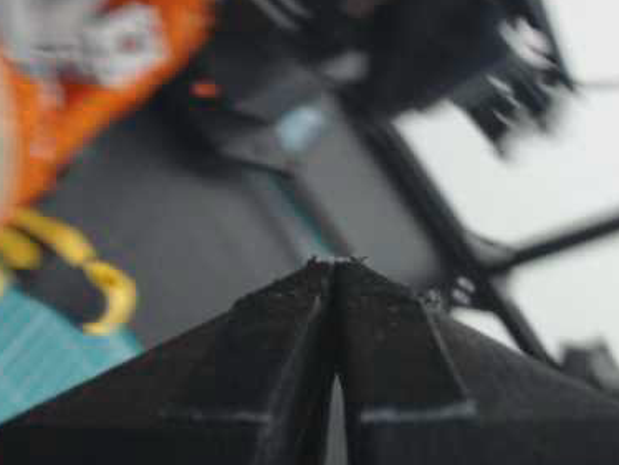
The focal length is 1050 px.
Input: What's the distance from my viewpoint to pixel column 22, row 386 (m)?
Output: 0.594 m
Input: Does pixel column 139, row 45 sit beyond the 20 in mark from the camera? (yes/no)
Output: no
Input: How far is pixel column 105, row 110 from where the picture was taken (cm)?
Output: 35.3 cm
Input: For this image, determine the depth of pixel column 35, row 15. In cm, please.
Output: 31.6 cm
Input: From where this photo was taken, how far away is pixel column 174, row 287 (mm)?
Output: 707 mm
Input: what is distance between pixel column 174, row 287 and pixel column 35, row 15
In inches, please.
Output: 15.9 in
